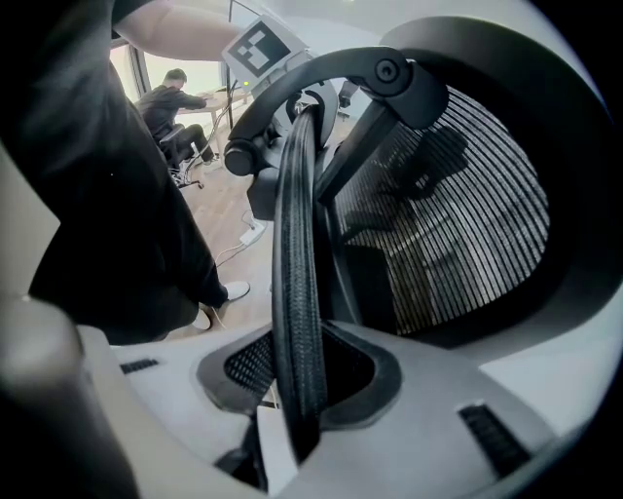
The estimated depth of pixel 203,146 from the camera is 115cm.
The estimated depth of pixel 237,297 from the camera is 92cm.
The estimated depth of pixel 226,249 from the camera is 110cm.
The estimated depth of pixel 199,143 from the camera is 109cm.
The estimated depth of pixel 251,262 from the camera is 109cm.
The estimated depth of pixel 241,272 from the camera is 104cm.
